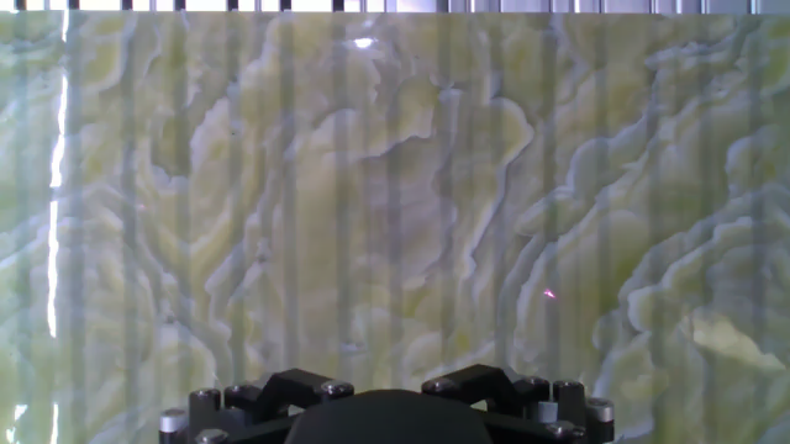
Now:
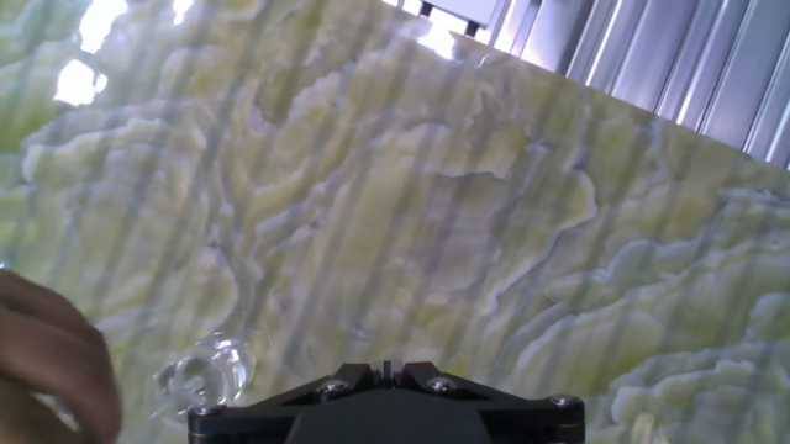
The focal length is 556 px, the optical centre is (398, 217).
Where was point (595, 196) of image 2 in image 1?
[526, 117]
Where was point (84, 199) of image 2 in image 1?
[25, 327]
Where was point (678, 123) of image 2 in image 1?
[577, 12]
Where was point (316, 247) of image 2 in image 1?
[273, 280]
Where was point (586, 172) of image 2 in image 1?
[508, 97]
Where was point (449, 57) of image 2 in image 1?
[328, 38]
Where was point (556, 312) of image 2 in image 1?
[535, 246]
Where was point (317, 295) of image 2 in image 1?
[294, 327]
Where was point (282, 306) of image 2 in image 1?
[263, 353]
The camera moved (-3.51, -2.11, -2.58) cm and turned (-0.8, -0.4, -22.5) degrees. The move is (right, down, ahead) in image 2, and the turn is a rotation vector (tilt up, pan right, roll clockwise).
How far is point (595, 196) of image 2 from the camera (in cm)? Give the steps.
Same point in image 1: (526, 117)
Lens distortion: small
With the camera's turn undone = (526, 117) rotated by (0.8, 0.4, 22.5) degrees = (560, 167)
Shift in x = 560 - 595 = -35 px
Pixels from centre = 560 - 398 = 162 px
Depth = (focal length * move right - pixels from centre * move ahead) / shift = (556 * (-3.51) - 162 * (-2.58)) / (-35) = (-1951.56 - (-417.96)) / (-35) = -1533.6 / (-35) = 43.8 cm
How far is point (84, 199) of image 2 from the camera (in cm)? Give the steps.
Same point in image 1: (25, 327)
Lens distortion: small
With the camera's turn undone = (25, 327) rotated by (0.8, 0.4, 22.5) degrees = (19, 169)
Shift in x = 19 - 84 = -65 px
Pixels from centre = 19 - 398 = -379 px
Depth = (focal length * move right - pixels from centre * move ahead) / shift = (556 * (-3.51) - (-379) * (-2.58)) / (-65) = (-1951.56 - 977.82) / (-65) = -2929.38 / (-65) = 45.1 cm
